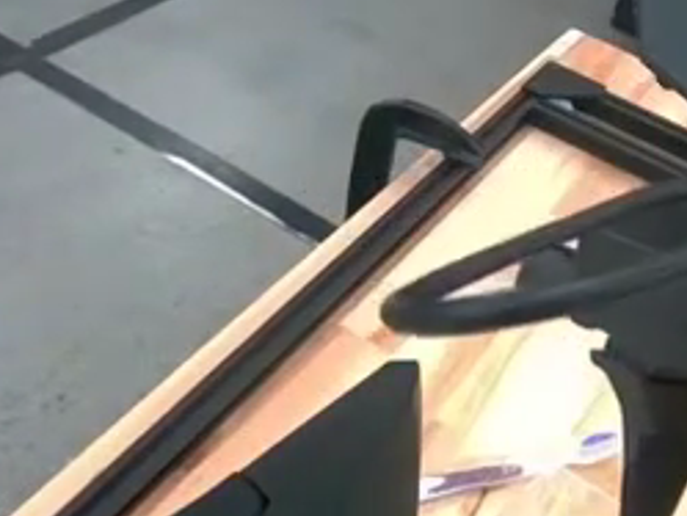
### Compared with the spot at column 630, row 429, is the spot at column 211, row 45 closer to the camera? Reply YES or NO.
NO

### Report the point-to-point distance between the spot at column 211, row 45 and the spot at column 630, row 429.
2.17 m

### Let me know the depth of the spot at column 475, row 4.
2.66 m

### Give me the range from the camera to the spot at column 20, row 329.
1.64 m

